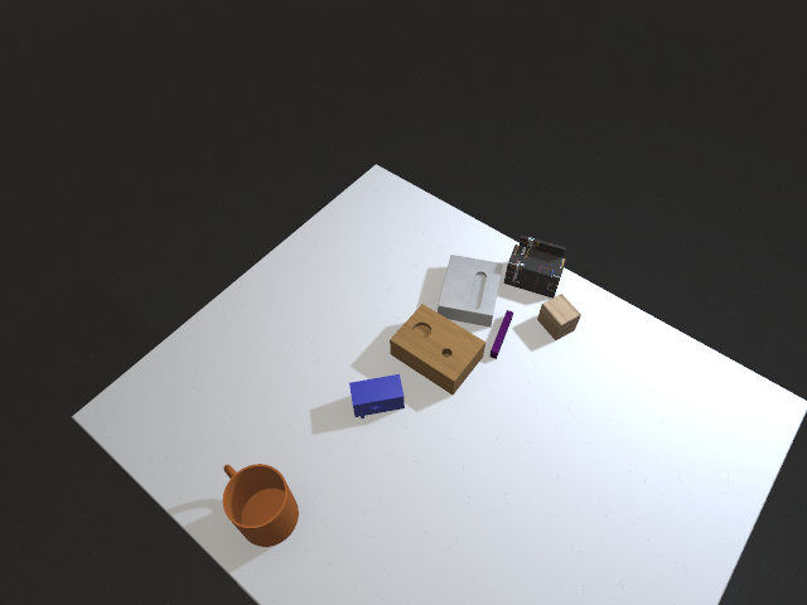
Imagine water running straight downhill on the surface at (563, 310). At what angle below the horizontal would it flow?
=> roughly 0 degrees
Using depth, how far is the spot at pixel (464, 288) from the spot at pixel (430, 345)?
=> roughly 0.144 metres
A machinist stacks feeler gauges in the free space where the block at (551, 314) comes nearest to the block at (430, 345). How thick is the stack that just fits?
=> roughly 0.126 metres
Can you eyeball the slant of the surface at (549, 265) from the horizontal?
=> roughly 0 degrees
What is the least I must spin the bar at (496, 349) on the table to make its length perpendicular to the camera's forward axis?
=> roughly 67 degrees
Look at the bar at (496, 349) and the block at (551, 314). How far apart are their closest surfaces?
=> roughly 0.044 metres
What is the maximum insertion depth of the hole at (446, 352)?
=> roughly 0.017 metres
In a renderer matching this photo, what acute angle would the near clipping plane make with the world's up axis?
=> roughly 55 degrees
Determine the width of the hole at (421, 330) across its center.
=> roughly 0.033 metres
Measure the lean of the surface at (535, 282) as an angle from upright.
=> roughly 0 degrees
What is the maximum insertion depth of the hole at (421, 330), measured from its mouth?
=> roughly 0.009 metres
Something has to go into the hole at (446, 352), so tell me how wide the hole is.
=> roughly 0.017 metres
